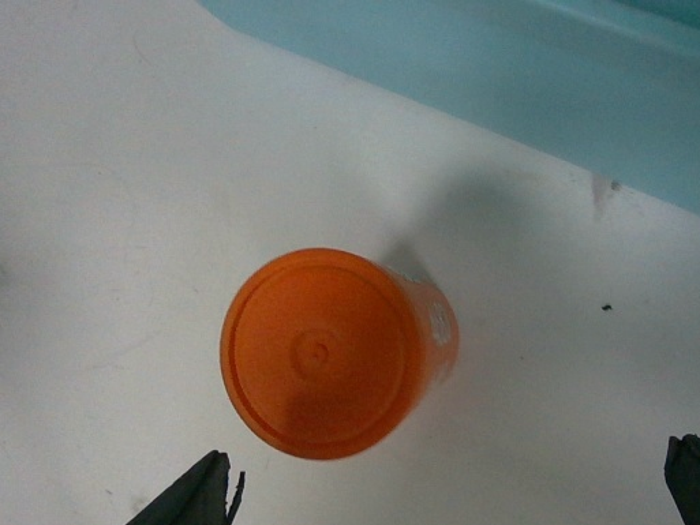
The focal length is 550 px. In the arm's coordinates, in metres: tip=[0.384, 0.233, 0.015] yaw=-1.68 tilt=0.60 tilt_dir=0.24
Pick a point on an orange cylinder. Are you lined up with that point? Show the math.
Orange cylinder: pixel (337, 341)
Spot straight below the gripper: (464, 407)
Offset right in the picture ≈ -0.021 m
Offset up in the picture ≈ 0.022 m
Picture right, in the arm's axes = (cos(yaw), sin(yaw)) = (cos(-1.68), sin(-1.68)) = (-0.109, -0.994)
Picture up, in the arm's axes = (-sin(yaw), cos(yaw)) = (0.994, -0.109)
Move = offset right × picture right + offset up × picture up = -0.021 × (-0.109, -0.994) + 0.022 × (0.994, -0.109) = (0.024, 0.018) m
Target = tip + move = (0.384, 0.233) + (0.024, 0.018) = (0.408, 0.251) m
Distance to move = √(0.024² + 0.018²) = 0.030 m
Lined up (within 0.02 m)? 0.030 ≥ 0.02, so no
